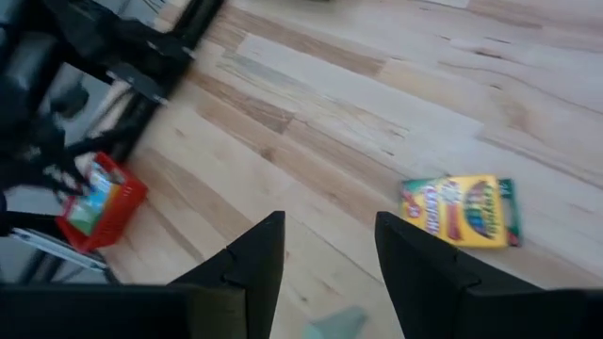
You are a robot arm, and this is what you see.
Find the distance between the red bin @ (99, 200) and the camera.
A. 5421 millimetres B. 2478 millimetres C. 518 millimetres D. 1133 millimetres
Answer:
C.
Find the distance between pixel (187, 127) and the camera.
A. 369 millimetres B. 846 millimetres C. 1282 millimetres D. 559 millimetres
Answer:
D.
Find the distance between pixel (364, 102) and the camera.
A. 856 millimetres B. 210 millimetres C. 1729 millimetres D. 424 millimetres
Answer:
D.
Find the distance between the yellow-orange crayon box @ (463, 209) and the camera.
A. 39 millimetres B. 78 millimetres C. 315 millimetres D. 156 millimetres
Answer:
C.
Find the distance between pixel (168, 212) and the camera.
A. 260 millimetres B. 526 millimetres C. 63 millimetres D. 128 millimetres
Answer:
B.
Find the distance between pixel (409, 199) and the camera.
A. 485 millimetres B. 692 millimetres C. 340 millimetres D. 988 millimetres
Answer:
C.
